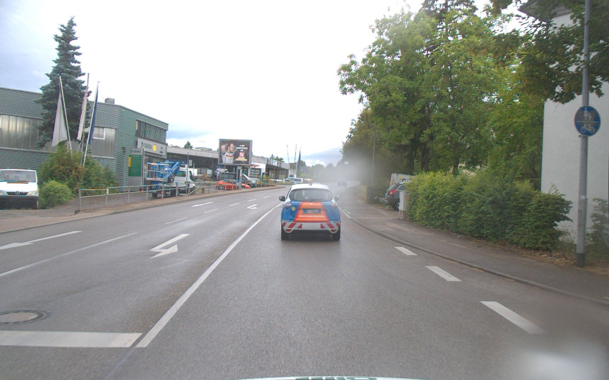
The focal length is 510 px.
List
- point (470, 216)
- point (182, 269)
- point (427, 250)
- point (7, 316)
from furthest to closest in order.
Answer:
1. point (470, 216)
2. point (427, 250)
3. point (182, 269)
4. point (7, 316)

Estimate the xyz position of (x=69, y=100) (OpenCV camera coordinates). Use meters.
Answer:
(-17.02, -5.84, 36.28)

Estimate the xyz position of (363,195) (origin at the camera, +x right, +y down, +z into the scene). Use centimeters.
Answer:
(534, 78, 5024)

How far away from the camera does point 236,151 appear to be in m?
58.1

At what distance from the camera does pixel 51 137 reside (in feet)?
117

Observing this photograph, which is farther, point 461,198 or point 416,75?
point 416,75

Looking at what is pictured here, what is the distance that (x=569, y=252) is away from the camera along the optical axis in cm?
1116

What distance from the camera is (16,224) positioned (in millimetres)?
16519

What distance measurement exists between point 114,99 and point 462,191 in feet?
129

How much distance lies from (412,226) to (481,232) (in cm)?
369

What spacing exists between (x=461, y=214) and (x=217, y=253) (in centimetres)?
836

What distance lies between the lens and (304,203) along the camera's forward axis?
13759 millimetres

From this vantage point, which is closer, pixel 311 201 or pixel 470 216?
pixel 311 201

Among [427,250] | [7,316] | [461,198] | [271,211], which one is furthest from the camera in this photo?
[271,211]

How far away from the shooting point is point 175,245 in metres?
12.6

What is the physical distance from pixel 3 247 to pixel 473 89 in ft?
96.4

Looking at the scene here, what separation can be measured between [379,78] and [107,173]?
2322 centimetres

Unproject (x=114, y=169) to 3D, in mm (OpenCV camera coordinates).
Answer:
(-16425, -1356, 43080)

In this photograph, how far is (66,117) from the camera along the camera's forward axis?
120ft

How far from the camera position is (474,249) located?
12.4 meters

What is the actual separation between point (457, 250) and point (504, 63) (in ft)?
13.8

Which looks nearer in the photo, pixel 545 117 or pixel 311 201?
pixel 311 201

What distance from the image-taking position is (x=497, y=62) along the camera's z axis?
37.8 ft
